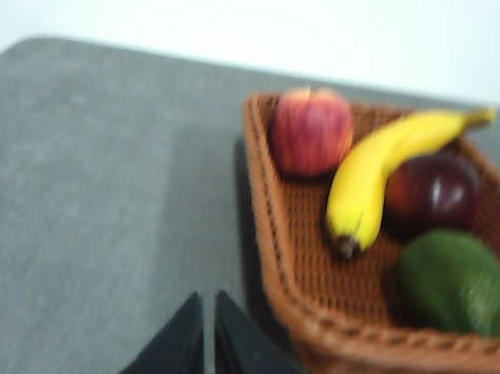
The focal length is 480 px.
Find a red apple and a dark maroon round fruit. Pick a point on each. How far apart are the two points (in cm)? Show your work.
Red apple: pixel (312, 131), depth ~ 38.0 cm
Dark maroon round fruit: pixel (433, 192), depth ~ 33.2 cm
Difference in the image plane ~ 8.7 cm
Depth difference = 38.0 - 33.2 = 4.8 cm
Total distance = sqrt(difference in the image plane**2 + depth difference**2) = sqrt(8.7**2 + 4.8**2) = 9.9 cm
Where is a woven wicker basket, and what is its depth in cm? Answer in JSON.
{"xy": [286, 243], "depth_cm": 25.8}
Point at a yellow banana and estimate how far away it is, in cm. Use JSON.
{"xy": [378, 174], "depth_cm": 36.1}
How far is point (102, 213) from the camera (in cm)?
35.5
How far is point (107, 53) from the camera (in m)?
0.68
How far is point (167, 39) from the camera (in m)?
0.70
